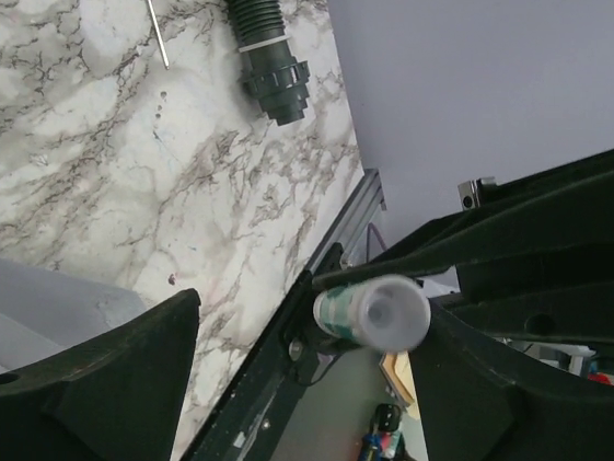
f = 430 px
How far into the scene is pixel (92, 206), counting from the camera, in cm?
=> 31
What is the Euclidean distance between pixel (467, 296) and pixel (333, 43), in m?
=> 0.58
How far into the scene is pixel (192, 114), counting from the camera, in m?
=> 0.39
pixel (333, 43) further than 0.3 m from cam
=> yes
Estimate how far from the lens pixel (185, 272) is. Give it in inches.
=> 15
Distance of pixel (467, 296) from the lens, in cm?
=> 16
